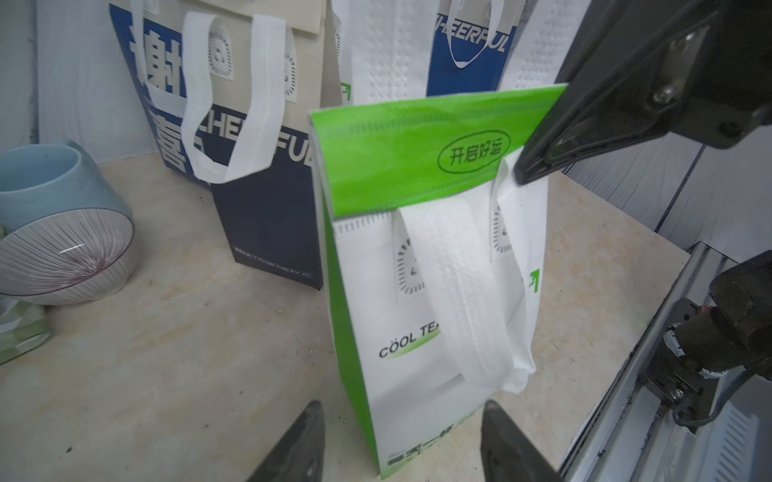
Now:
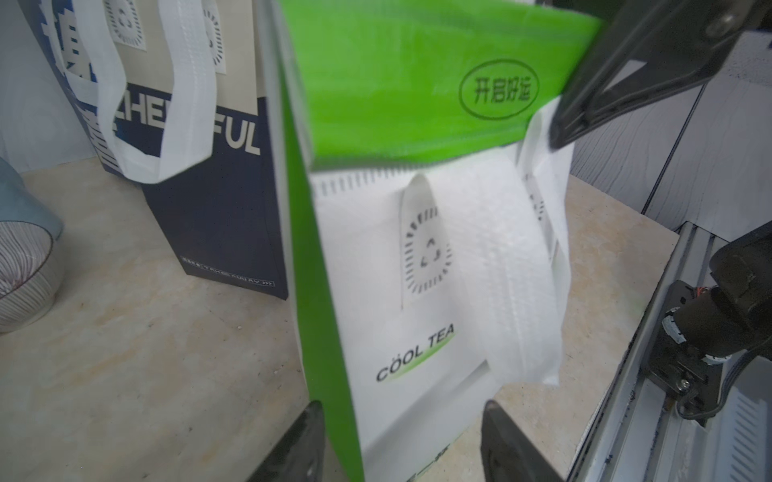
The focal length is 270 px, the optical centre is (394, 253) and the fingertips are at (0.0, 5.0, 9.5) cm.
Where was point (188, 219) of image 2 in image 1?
[245, 215]
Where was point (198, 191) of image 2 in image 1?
[257, 192]
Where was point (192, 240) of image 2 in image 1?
[246, 233]
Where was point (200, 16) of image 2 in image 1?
[282, 58]
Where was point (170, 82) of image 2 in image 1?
[247, 106]
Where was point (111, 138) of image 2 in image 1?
[190, 146]
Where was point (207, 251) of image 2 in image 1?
[257, 243]
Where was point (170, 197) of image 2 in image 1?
[232, 196]
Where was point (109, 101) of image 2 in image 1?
[195, 116]
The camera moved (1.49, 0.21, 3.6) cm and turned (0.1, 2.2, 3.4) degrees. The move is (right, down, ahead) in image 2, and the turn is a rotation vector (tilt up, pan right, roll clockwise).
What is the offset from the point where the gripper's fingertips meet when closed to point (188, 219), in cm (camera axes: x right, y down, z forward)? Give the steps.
Same point in image 1: (245, 215)
Lens distortion: small
With the camera's turn undone = (245, 215) rotated by (-0.1, -2.2, -3.4) degrees = (229, 224)
Disparity in x = 229 - 188 = 41 px
Pixels from centre = 229 - 394 = -165 px
Depth = (focal length * move right - pixels from centre * move ahead) / disparity = (270 * 1.49 - (-165) * 3.6) / 41 = (402.3 - (-594)) / 41 = 996.3 / 41 = 24.3 cm
Right of the camera: about -18.7 cm
Down from the camera: about -2.9 cm
Offset = (right, down, depth) - fingertips = (-18.7, -2.9, 24.3) - (0.0, 5.0, 9.5) = (-18.7, -7.9, 14.8) cm
If I closed now, would that point be between the fingertips? no
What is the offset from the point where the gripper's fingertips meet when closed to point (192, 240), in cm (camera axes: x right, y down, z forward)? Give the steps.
Same point in image 1: (246, 233)
Lens distortion: small
With the camera's turn undone = (246, 233) rotated by (-0.1, -2.2, -3.4) degrees = (231, 242)
Disparity in x = 231 - 192 = 39 px
Pixels from centre = 231 - 394 = -163 px
Depth = (focal length * move right - pixels from centre * move ahead) / disparity = (270 * 1.49 - (-163) * 3.6) / 39 = (402.3 - (-586.8)) / 39 = 989.1 / 39 = 25.4 cm
Right of the camera: about -19.1 cm
Down from the camera: about -1.1 cm
Offset = (right, down, depth) - fingertips = (-19.1, -1.1, 25.4) - (0.0, 5.0, 9.5) = (-19.1, -6.1, 15.9) cm
If I closed now, would that point be between the fingertips? no
